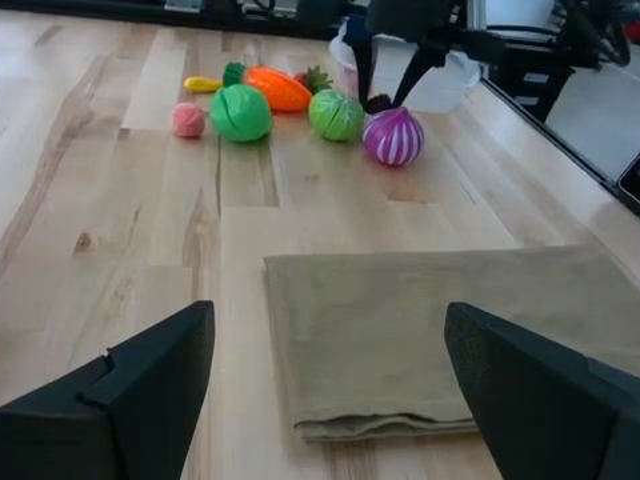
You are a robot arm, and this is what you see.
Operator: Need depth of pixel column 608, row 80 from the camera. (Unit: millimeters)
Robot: 3420 millimeters
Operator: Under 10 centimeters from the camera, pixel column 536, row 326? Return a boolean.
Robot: false
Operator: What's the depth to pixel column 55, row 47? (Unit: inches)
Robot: 18.3 inches
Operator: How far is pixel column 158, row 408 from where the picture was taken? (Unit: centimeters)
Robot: 6.9 centimeters
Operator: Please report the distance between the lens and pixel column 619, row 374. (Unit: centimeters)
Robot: 7.2 centimeters
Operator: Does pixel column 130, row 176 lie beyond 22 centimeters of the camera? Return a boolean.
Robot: true
